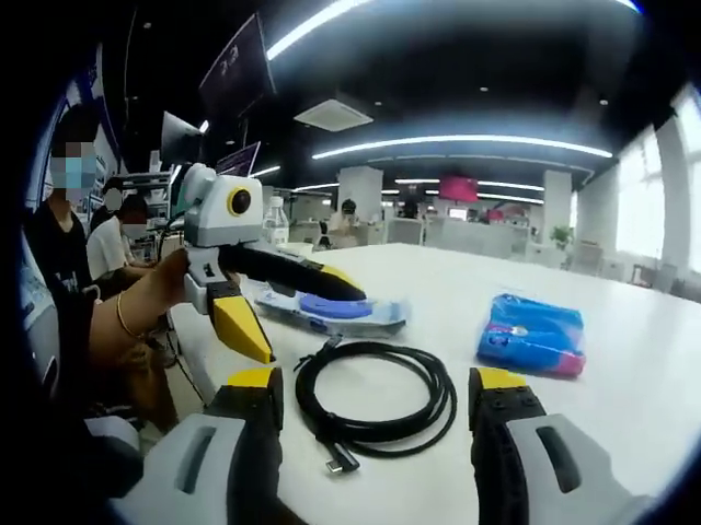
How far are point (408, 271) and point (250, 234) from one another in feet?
1.59

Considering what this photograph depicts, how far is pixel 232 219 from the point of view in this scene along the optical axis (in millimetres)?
184

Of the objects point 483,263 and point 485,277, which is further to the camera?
point 483,263

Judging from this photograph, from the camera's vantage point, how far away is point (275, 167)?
499.6cm

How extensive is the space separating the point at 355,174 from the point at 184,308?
17.021 ft

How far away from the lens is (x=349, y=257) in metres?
0.80

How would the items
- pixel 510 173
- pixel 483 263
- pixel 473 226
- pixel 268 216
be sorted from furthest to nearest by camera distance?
1. pixel 510 173
2. pixel 473 226
3. pixel 483 263
4. pixel 268 216

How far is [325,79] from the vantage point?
2.21 meters

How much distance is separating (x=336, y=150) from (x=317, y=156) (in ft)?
1.65

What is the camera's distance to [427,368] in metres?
0.20

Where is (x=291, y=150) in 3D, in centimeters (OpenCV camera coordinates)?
(-190.7, -275.4, 477.2)

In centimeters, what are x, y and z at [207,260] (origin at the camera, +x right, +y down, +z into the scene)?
(-13.3, -0.5, 15.3)

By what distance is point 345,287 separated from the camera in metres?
0.22

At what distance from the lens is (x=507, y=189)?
4578mm

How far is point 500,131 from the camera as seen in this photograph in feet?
10.31

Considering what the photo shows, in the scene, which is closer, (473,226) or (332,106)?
(473,226)

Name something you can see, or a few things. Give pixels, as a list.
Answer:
- matt black rubbery cable [378,396]

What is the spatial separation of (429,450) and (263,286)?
418mm
